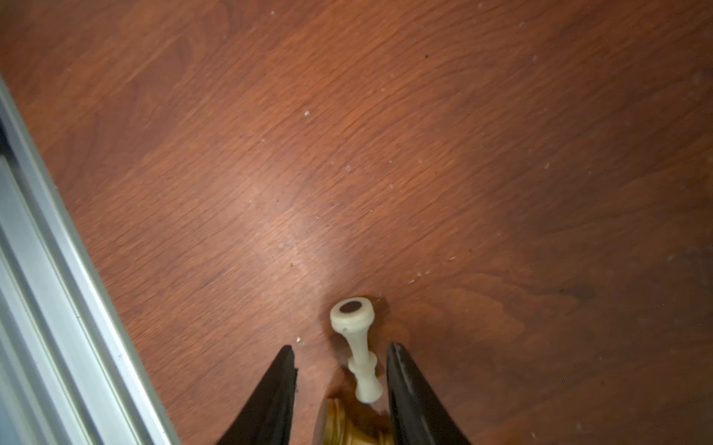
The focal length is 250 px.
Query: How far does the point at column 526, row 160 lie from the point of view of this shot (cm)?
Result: 10.8 centimeters
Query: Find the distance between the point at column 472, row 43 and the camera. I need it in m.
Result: 0.110 meters
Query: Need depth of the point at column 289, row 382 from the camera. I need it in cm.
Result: 8.6 centimeters
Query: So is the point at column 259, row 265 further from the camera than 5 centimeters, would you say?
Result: Yes
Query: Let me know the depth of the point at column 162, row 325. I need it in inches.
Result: 5.3 inches
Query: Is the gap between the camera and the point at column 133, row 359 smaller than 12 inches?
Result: Yes
